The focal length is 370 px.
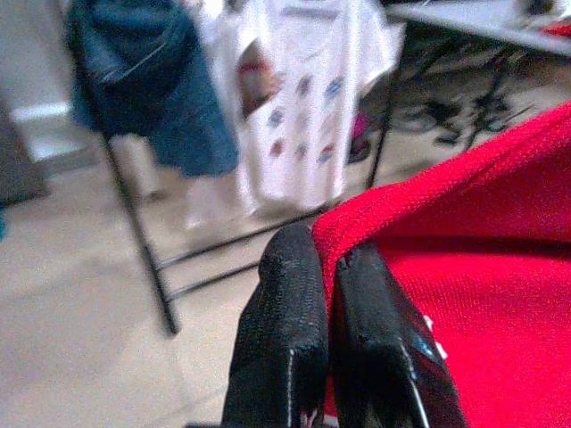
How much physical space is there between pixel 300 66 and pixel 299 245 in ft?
2.972

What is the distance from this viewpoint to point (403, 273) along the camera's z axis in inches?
3.75

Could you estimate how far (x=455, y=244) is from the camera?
9.9 centimetres

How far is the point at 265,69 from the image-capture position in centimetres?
71.9

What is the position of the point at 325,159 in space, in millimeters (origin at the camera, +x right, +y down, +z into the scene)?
(106, -155, 1029)

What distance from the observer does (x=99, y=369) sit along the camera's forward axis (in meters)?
0.900

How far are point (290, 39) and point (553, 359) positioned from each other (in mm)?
903

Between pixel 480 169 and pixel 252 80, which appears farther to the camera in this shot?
pixel 252 80

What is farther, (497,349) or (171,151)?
(171,151)

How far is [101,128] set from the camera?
0.767m

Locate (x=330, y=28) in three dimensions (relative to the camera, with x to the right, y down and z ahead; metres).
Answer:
(0.100, -0.433, 0.840)

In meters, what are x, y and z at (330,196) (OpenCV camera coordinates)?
(0.127, -0.051, 1.075)

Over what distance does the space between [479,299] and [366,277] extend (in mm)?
50

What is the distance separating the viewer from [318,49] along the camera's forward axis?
0.869 metres

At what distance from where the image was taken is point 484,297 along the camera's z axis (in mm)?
99

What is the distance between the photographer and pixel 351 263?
0.232ft

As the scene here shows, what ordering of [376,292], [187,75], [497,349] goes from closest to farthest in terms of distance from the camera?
[376,292], [497,349], [187,75]

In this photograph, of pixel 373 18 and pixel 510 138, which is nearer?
pixel 510 138

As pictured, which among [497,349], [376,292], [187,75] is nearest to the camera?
[376,292]

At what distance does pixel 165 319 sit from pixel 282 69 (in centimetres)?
72.6

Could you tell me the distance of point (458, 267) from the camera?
9.8 cm

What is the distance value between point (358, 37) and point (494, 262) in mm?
852

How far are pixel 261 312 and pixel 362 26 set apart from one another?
0.895 m
